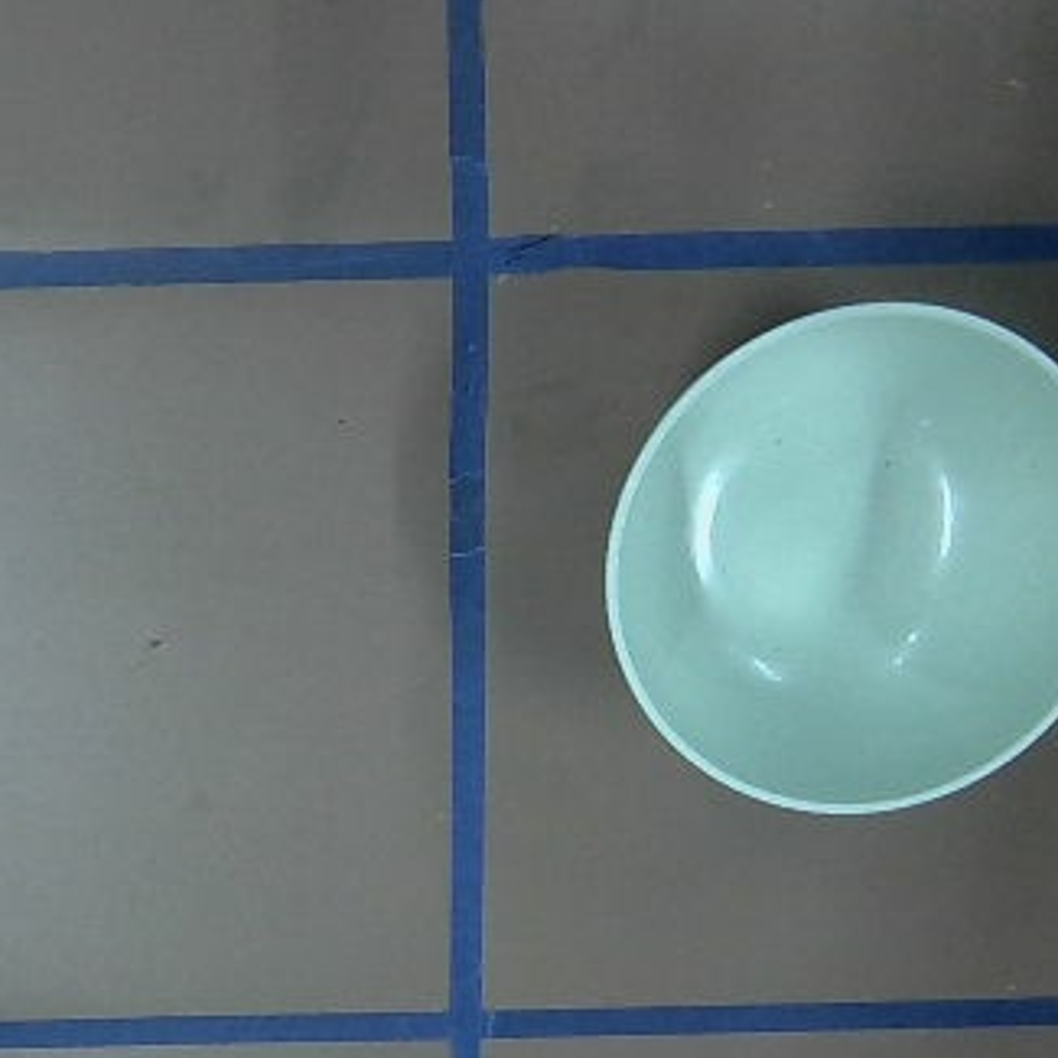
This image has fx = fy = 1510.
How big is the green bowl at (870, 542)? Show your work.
Actual size ≈ 13.5 cm
Edge pixels: (677, 749), (1057, 369)
Size in the image = sqrt((1057 - 677)^2 + (749 - 369)^2) = 537 px
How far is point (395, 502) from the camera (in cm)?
44.2
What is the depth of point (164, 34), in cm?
40.7
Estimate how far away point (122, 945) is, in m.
0.479
